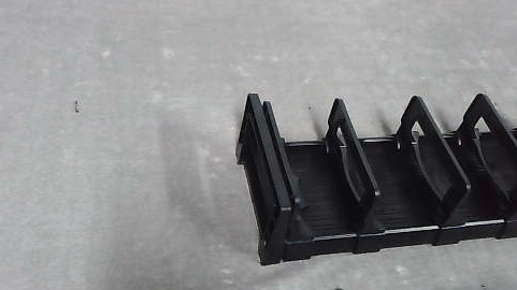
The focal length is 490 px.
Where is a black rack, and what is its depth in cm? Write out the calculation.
Pixel: (418, 186)
Endpoints: (409, 104), (409, 244)
Size in pixels = 244 − 104 = 140 px
Actual size ≈ 12.8 cm
Depth = focal length × actual size ÷ size in pixels = 490 × 12.8 ÷ 140 = 44.8 cm
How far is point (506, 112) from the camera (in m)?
0.565
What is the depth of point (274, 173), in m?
0.357
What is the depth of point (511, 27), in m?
0.680
